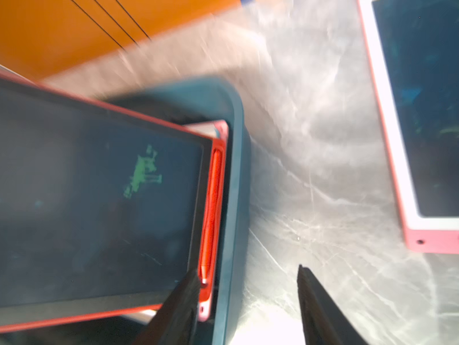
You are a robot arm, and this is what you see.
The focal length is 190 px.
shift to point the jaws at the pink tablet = 18.9 centimetres to the right; 9.8 centimetres up
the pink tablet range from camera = 18.3 centimetres
